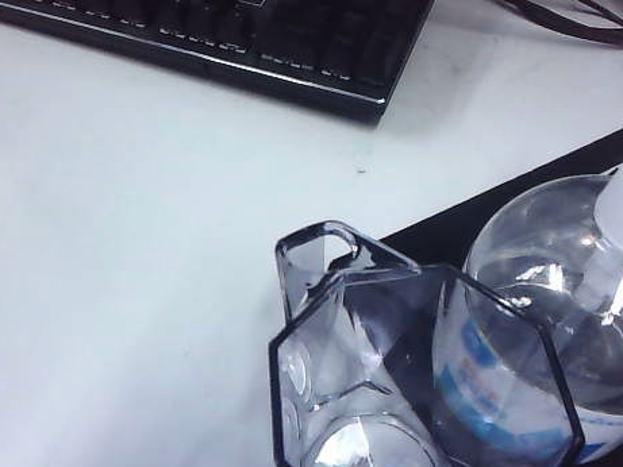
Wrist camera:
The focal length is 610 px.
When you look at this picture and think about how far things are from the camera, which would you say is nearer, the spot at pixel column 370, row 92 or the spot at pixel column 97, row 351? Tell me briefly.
The spot at pixel column 97, row 351 is nearer the lens.

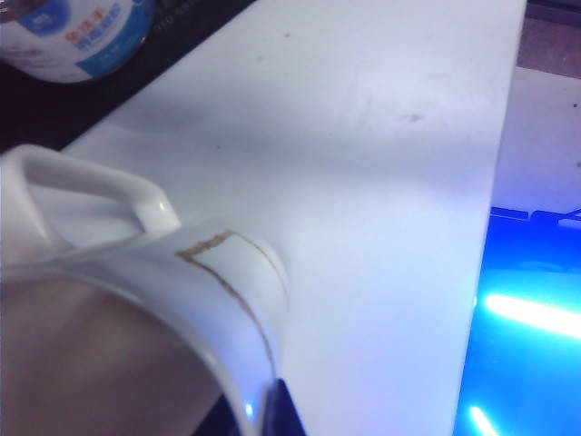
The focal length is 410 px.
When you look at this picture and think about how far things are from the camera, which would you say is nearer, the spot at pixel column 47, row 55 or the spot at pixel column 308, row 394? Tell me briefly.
The spot at pixel column 47, row 55 is nearer the lens.

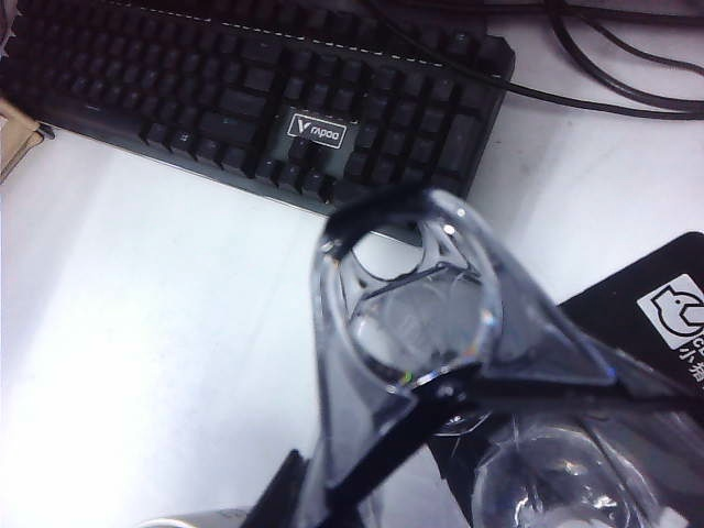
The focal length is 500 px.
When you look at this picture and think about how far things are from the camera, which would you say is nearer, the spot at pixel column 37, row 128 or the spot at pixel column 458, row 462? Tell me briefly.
The spot at pixel column 458, row 462 is nearer the lens.

